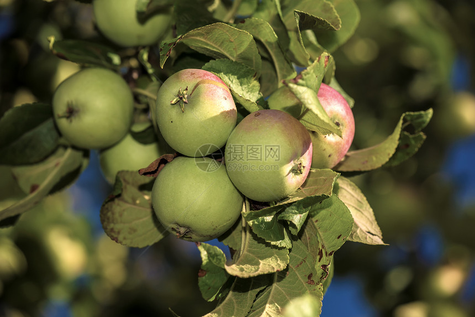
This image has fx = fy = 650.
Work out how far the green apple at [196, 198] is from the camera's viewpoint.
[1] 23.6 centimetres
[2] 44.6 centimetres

2

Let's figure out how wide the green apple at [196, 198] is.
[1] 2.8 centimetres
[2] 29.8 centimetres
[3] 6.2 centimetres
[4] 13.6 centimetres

3

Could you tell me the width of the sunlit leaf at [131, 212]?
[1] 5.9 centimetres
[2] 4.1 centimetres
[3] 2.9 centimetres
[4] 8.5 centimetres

2

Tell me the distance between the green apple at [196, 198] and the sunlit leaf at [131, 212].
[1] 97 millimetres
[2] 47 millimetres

1

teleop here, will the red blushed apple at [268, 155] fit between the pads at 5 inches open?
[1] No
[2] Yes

2

